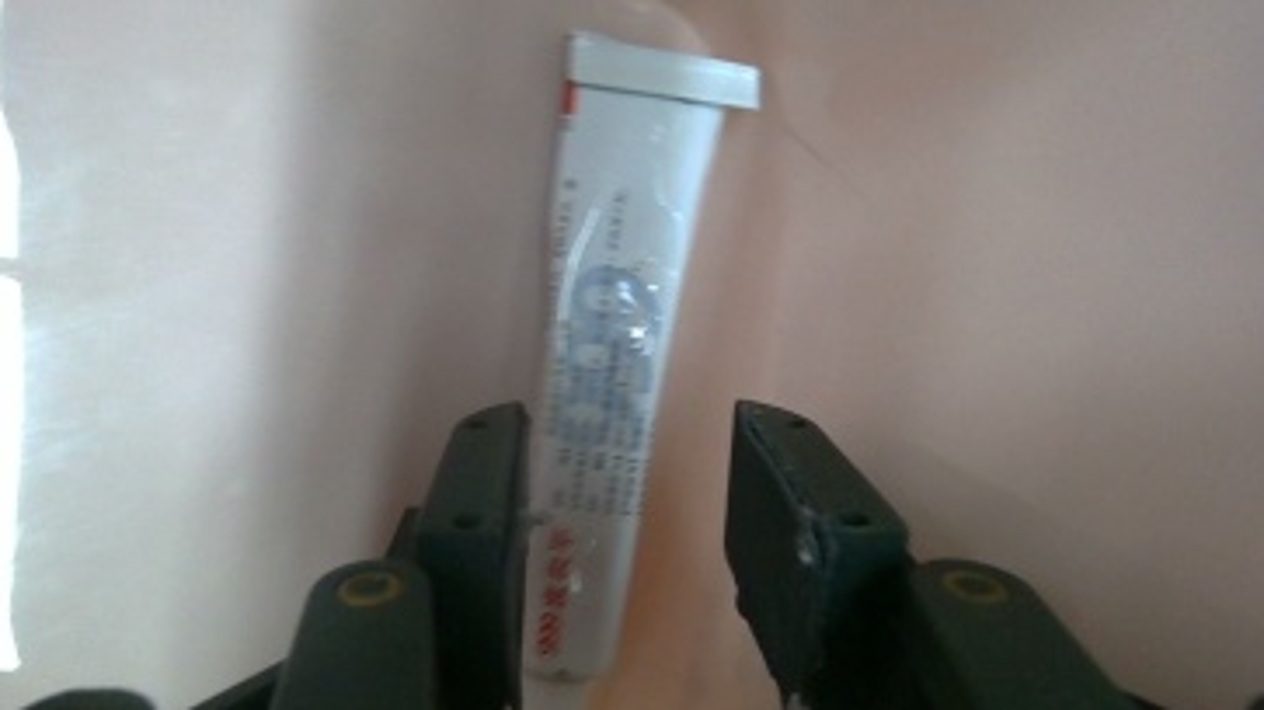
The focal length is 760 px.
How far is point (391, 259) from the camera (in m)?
0.128
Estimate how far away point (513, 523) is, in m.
0.085
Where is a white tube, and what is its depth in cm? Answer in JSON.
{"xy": [645, 95], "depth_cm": 13.2}
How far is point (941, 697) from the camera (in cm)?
6.2
